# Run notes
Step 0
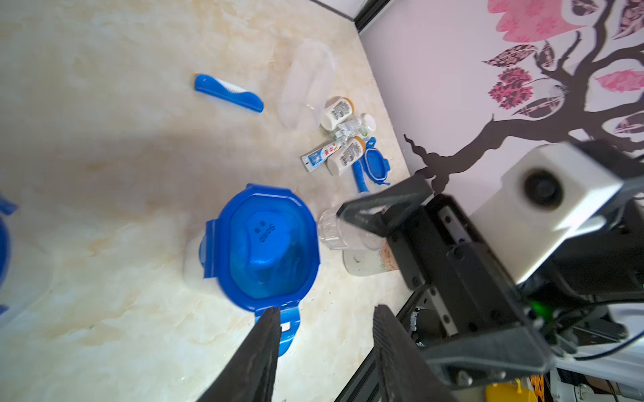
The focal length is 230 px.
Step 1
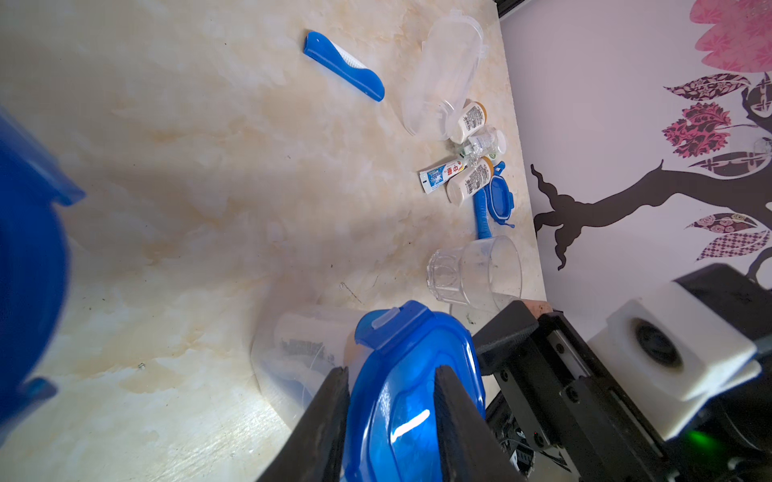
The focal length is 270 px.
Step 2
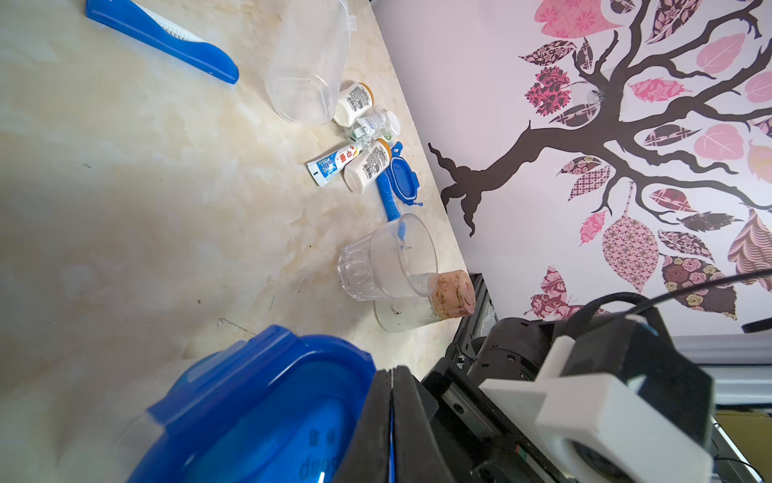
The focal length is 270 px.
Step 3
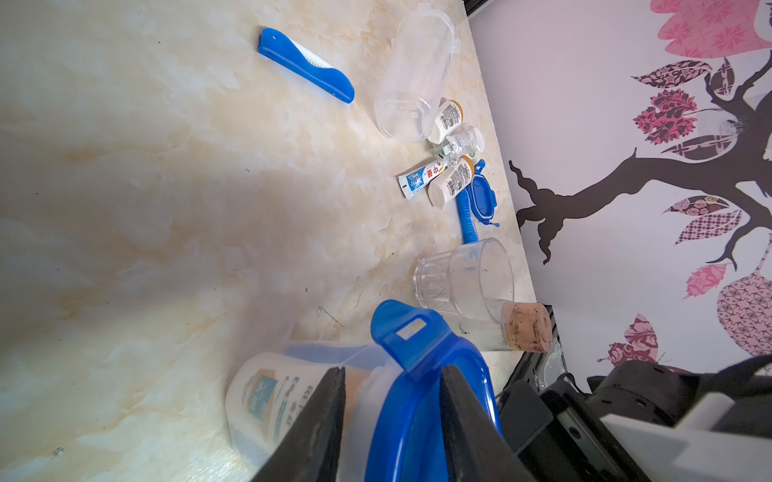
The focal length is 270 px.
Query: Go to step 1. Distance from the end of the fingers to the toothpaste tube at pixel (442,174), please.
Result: Around 323 mm to the toothpaste tube at pixel (442,174).
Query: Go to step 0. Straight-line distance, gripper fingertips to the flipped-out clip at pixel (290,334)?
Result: Roughly 80 mm.
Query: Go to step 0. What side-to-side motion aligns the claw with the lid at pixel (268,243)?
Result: Looks like 41 mm to the left.
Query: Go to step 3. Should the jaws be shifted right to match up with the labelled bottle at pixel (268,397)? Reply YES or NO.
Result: NO
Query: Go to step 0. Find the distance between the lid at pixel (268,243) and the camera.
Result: Around 163 mm.
